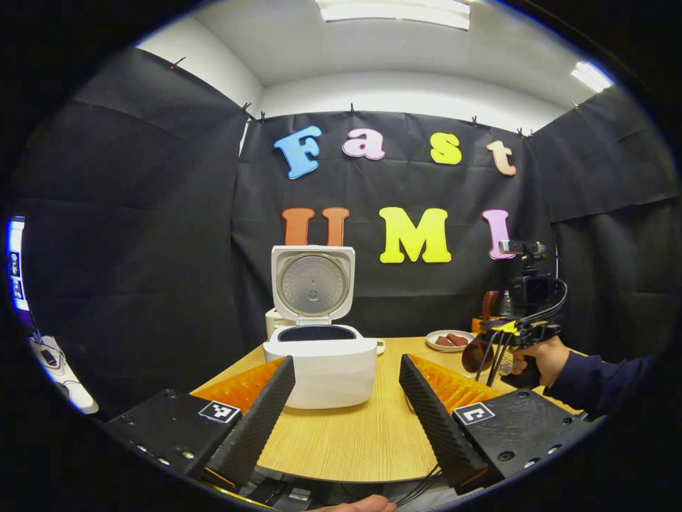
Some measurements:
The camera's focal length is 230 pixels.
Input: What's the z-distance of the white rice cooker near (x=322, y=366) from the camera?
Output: roughly 35.3 cm
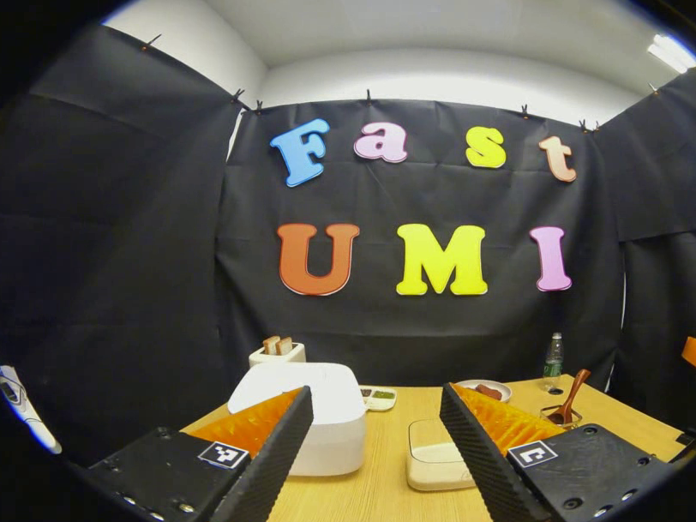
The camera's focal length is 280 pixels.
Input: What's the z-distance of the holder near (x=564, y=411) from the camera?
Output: roughly 35.7 cm
